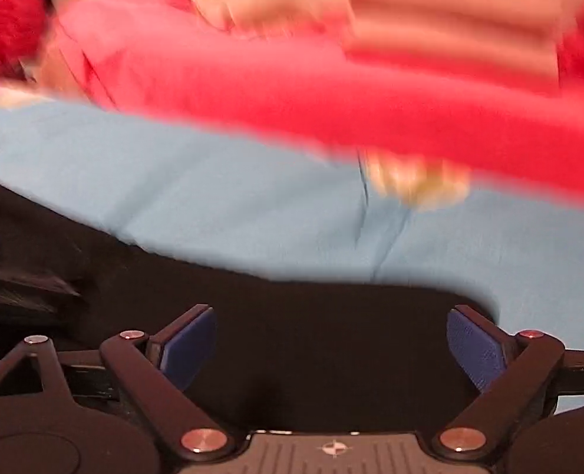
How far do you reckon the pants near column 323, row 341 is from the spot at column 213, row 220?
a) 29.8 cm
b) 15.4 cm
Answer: b
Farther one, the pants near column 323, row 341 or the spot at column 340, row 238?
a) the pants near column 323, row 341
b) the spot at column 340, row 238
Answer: b
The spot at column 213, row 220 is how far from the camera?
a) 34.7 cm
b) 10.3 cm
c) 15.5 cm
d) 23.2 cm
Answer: a
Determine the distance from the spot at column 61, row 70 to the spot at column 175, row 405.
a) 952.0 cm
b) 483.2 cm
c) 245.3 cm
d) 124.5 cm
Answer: d
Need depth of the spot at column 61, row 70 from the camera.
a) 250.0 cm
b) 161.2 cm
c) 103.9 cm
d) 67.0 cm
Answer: c
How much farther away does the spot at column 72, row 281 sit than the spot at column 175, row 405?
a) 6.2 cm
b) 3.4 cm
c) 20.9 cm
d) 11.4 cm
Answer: c
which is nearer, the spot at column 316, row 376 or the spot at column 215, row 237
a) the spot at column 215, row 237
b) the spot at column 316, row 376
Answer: b
